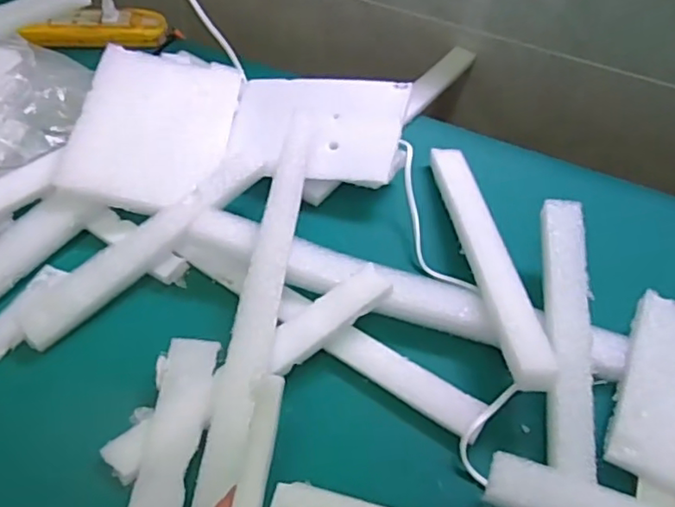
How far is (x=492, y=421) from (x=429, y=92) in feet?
1.418

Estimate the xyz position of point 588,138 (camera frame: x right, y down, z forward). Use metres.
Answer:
(0.318, -0.146, 0.792)

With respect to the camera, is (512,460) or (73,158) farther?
(73,158)

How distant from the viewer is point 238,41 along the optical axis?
3.061 feet

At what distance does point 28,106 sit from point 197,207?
17.3 centimetres

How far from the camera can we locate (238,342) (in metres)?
0.441

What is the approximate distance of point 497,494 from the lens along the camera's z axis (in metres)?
0.396

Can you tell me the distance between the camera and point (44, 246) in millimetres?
533

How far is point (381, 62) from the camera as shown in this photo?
2.848ft

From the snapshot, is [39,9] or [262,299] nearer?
[262,299]

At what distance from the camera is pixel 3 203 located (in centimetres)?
54.5

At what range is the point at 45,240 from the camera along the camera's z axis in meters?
0.533

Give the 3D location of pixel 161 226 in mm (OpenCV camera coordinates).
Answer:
(-149, -23, 521)

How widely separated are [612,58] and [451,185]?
1.026ft

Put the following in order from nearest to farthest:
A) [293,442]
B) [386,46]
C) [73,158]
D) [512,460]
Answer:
[512,460] → [293,442] → [73,158] → [386,46]

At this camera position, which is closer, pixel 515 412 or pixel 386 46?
pixel 515 412

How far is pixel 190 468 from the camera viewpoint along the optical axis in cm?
40.9

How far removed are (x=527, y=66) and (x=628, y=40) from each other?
115 mm

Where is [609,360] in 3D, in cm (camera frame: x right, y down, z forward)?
(21.4, 8.5, 48.8)

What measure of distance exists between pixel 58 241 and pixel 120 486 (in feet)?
0.764

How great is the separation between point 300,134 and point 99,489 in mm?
330

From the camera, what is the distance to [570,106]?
2.568ft

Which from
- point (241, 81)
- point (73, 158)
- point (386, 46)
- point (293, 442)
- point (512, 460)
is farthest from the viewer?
point (386, 46)
